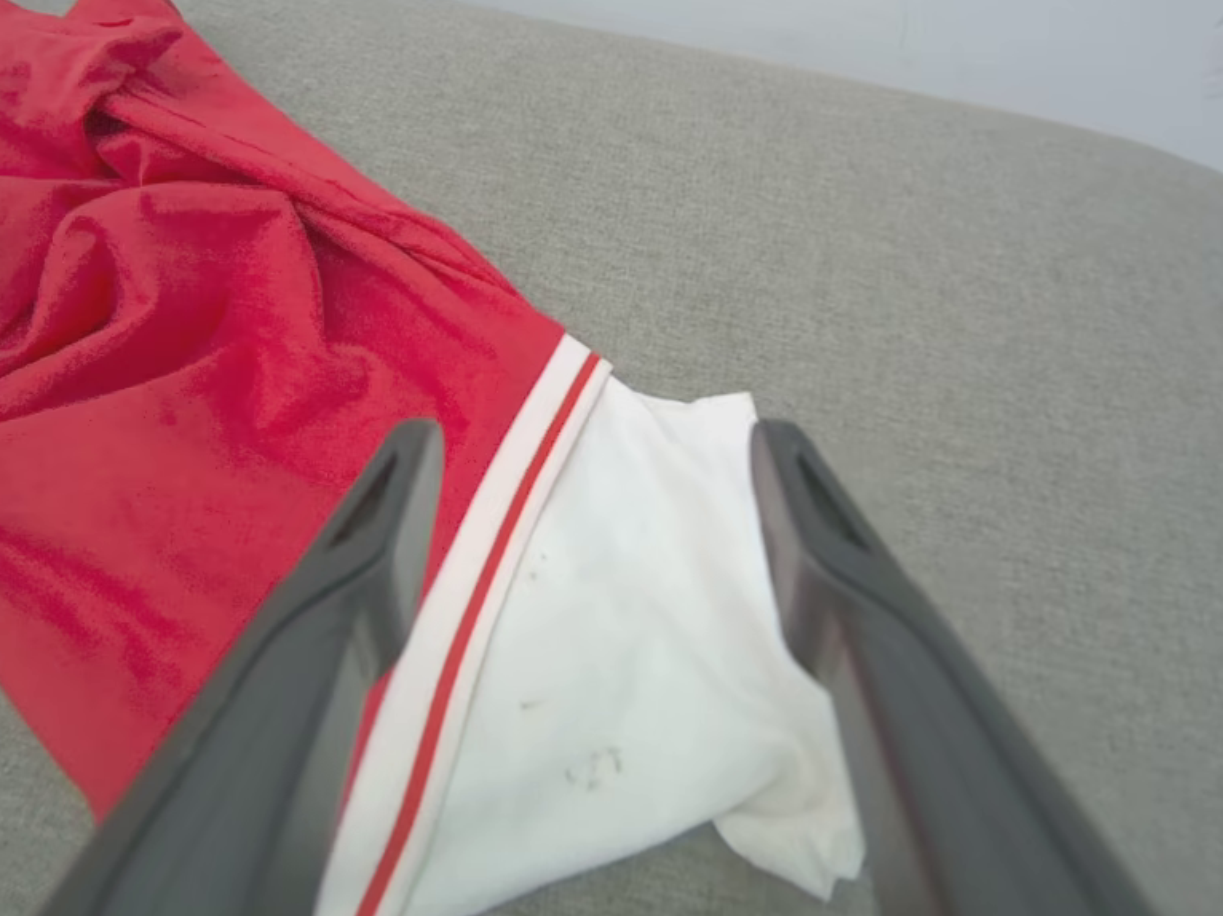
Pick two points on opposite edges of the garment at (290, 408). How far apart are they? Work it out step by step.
Actual span ≈ 17.4 cm
Endpoints: (68, 774), (412, 210)
Span in pixels = √((412 − 68)² + (774 − 210)²) = 661 px
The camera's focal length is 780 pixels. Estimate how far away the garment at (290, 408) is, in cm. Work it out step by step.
Distance = focal length × actual span / span in pixels = 780 × 17.4 / 661 = 20.5 cm
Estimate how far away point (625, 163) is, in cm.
31.6
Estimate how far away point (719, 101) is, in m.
0.36
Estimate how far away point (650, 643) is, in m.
0.19
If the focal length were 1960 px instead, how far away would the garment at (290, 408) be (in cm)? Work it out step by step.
Distance = focal length × actual span / span in pixels = 1960 × 17.4 / 661 = 51.6 cm
